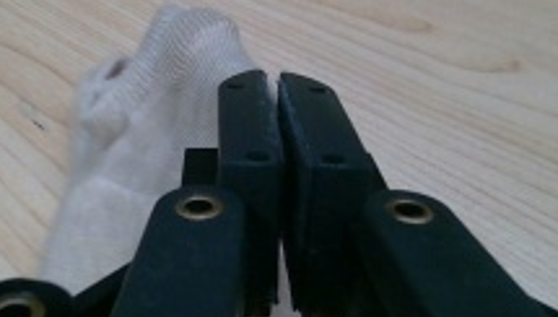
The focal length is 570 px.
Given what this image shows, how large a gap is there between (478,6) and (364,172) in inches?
6.45

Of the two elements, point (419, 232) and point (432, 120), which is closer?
point (419, 232)

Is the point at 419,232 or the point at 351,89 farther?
the point at 351,89

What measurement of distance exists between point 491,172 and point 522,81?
0.04m

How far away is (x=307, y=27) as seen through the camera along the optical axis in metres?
0.21

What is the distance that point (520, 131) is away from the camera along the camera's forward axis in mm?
186

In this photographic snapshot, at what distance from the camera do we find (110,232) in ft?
0.49

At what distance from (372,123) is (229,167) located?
0.12m

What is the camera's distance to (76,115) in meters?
0.18

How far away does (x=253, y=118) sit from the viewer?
90 millimetres

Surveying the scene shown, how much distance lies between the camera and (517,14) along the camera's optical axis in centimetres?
21.5

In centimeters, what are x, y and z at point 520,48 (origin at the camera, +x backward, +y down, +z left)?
(-20.5, -4.0, -8.5)

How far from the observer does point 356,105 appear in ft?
0.63

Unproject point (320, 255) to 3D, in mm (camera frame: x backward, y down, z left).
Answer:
(-81, 13, -5)

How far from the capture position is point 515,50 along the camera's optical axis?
20.5 cm

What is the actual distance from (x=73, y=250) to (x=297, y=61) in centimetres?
10.0

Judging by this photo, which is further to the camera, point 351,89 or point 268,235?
point 351,89

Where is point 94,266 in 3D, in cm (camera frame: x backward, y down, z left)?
(-14.6, 2.8, 4.8)

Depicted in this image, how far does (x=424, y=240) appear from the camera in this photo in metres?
0.07

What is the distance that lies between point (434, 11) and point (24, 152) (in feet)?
0.51

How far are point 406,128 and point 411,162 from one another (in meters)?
0.01
